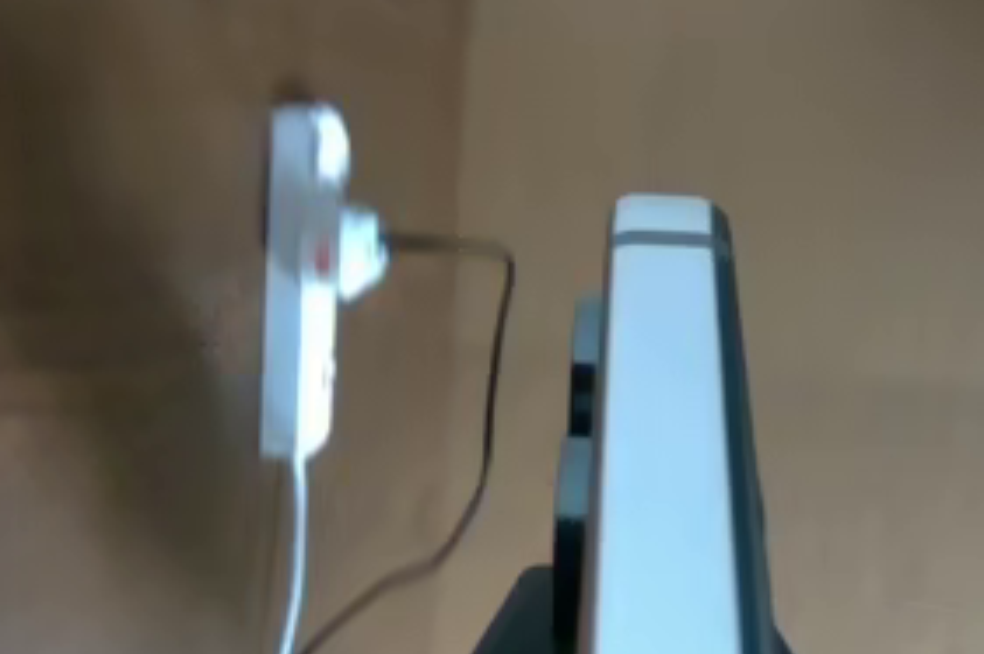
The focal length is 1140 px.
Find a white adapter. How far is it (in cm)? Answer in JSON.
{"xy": [323, 236], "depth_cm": 64.7}
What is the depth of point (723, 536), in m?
0.076
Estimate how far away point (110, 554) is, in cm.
51.6
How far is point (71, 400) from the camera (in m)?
0.480
